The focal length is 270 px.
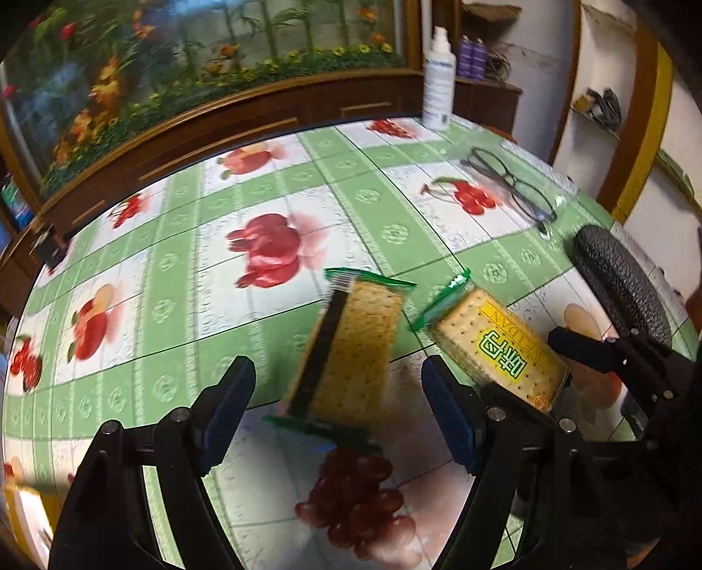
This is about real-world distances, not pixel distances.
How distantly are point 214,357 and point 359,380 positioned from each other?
9.8 cm

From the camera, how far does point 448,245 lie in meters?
0.204

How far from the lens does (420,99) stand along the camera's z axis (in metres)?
0.978

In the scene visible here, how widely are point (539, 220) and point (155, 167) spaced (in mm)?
1142

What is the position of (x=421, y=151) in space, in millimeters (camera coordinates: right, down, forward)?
(107, -174, 304)

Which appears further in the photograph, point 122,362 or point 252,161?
point 252,161

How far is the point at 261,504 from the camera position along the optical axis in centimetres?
10.5

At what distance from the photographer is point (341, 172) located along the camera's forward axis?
0.279m

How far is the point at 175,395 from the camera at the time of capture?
0.477 feet

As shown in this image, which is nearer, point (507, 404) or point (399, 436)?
point (507, 404)

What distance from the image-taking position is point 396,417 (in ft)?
0.434

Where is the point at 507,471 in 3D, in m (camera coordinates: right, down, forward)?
(0.042, 0.046, 0.046)

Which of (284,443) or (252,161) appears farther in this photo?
(252,161)

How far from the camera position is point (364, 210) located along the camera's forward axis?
9.32 inches

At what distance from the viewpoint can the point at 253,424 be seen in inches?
5.28

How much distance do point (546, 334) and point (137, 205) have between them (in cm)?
49.0

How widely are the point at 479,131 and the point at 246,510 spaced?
41.7cm

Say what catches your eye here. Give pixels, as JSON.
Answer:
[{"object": "yellow box", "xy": [22, 522]}]
